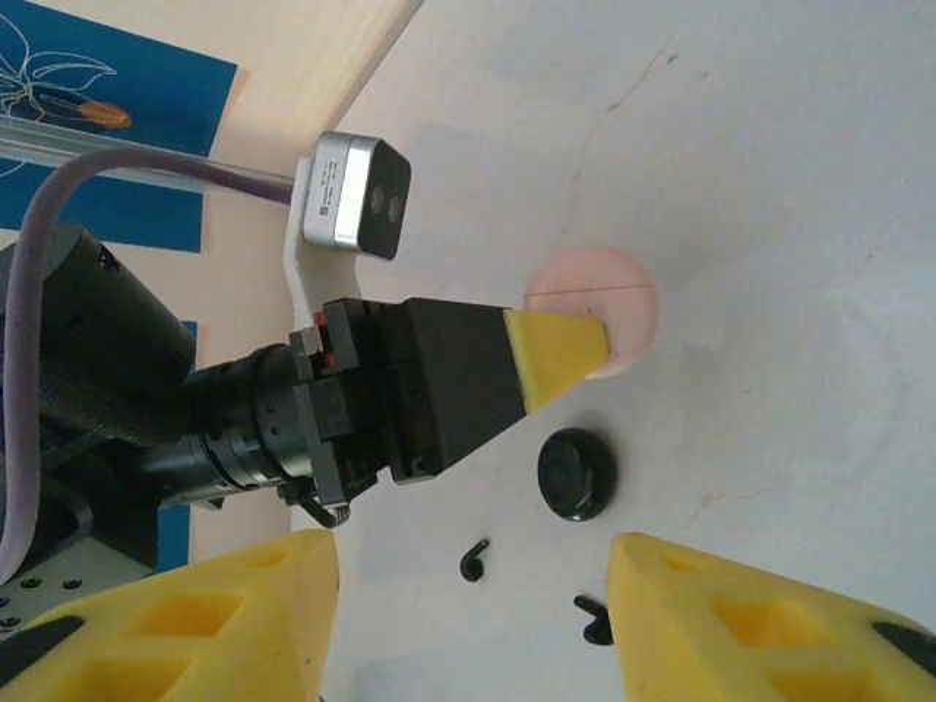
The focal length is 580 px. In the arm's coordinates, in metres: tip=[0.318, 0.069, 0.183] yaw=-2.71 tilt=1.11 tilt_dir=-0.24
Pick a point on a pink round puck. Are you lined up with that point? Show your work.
Pink round puck: at (587, 281)
Going straight down, the gripper lands at: (924, 493)
Gap right in the picture ~ -0.065 m
Gap up in the picture ~ 0.072 m
Picture right, in the arm's axes = (cos(yaw), sin(yaw)) = (cos(-2.71), sin(-2.71)) = (-0.908, -0.418)
Picture up, in the arm's axes = (-sin(yaw), cos(yaw)) = (0.418, -0.908)
Move = gap right * picture right + gap up * picture up = -0.065 * (-0.908, -0.418) + 0.072 * (0.418, -0.908) = (0.089, -0.038) m
New position = tip + move = (0.318, 0.069) + (0.089, -0.038) = (0.407, 0.031) m
Length of the move = sqrt(0.089**2 + (-0.038)**2) = 0.097 m
Lined up (within 0.02 m)? 0.097 >= 0.02, so no
